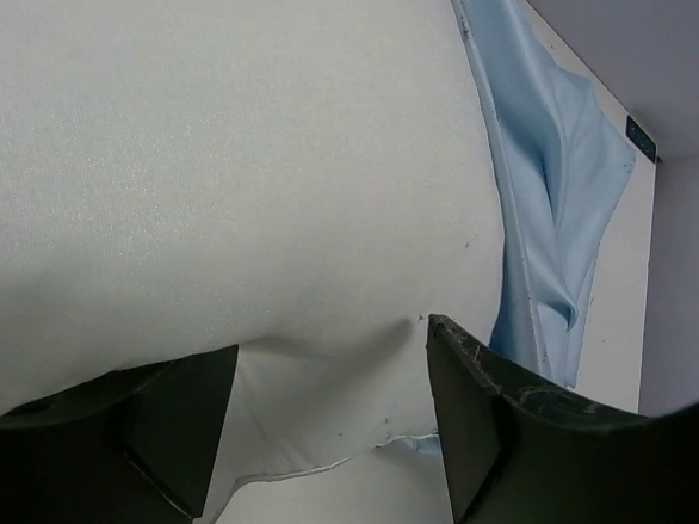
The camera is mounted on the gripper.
**how far away is point (670,148) from point (444,519)
Give it in mm. Tell me briefly.**
They're about 680 millimetres apart.

**Give me the depth of point (113,147). Give it in mm. Tell me briefly.**
It's roughly 87 millimetres from the lens.

**Find the distance between point (385,358) and the camera. Give it in mm. Tell me briefly.**
152 millimetres from the camera.

**Which has the lower depth value, point (444,519) or point (166,66)? Tell me briefly.**
The nearer one is point (166,66).

